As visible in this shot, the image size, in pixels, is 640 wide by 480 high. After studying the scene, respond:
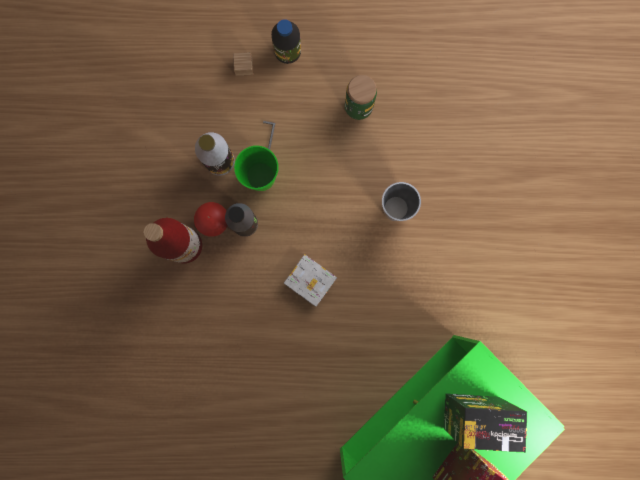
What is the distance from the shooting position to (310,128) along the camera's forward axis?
1.60m

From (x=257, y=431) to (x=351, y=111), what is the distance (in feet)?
2.27

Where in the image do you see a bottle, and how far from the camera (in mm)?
(241, 219), 1416 mm

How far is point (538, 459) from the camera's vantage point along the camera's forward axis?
5.054 feet

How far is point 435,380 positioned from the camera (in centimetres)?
154.8

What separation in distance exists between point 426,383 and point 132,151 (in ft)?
2.60

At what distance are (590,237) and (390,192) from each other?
1.449 feet

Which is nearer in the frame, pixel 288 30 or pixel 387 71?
pixel 288 30

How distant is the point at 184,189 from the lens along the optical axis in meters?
1.59

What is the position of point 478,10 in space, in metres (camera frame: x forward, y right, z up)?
(1.622, 0.345, 0.499)

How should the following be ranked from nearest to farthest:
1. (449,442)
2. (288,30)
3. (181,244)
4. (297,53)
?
(449,442) → (181,244) → (288,30) → (297,53)

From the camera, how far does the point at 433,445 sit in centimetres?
129.0

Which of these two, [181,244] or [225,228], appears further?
[225,228]

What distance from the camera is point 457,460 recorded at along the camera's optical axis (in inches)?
48.03

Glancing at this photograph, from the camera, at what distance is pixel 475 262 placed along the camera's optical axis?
157.6cm

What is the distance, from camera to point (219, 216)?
4.998 ft

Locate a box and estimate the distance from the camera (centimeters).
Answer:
(485, 423), 111.6 centimeters

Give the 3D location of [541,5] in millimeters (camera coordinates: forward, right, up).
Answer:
(1623, 482, 510)

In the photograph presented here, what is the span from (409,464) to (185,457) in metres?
0.51
